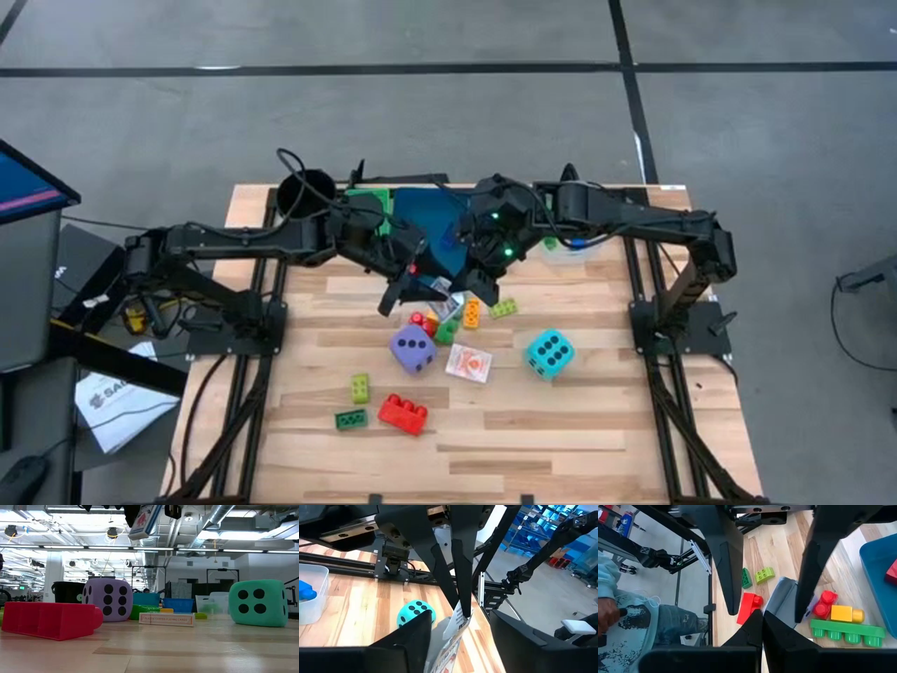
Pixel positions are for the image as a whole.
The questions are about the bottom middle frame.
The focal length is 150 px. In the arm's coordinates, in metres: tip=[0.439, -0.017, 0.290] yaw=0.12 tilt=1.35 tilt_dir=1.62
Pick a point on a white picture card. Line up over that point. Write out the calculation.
White picture card: at (455, 628)
Going straight down, the gripper lands at: (463, 616)
Error right in the image: about -0.005 m
Error up in the image: about -0.010 m
Image right, in the arm's axes = (cos(yaw), sin(yaw)) = (cos(0.12), sin(0.12)) = (0.993, 0.120)
Image up, in the arm's axes = (-sin(yaw), cos(yaw)) = (-0.120, 0.993)
Move = error right * image right + error up * image up = -0.005 * (0.993, 0.120) + (-0.010) * (-0.120, 0.993) = (-0.004, -0.011) m
Goal = tip + move = (0.439, -0.017) + (-0.004, -0.011) = (0.435, -0.028) m
Distance to move = sqrt((-0.004)^2 + (-0.011)^2) = 0.012 m
Lined up before the move (within 0.02 m)? 0.012 < 0.02, so yes
